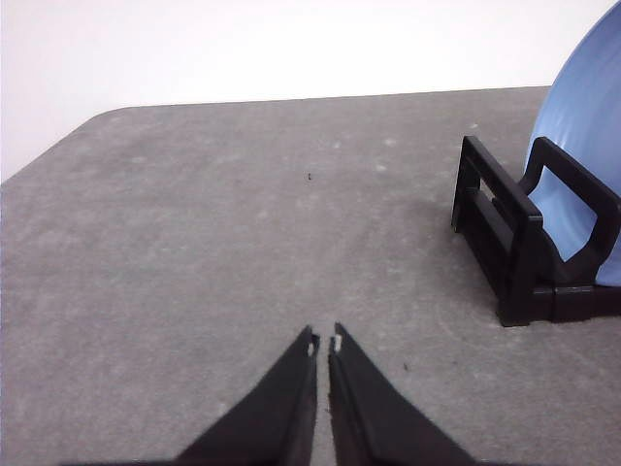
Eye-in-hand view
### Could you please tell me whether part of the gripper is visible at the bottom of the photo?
Yes, it is.

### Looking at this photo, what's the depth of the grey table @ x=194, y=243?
0.381 metres

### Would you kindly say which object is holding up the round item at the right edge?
The black rack.

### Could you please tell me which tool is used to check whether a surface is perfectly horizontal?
A spirit level.

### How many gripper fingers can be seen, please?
Two fingers.

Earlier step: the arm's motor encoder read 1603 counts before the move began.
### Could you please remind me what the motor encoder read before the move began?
The motor encoder read 1603 counts.

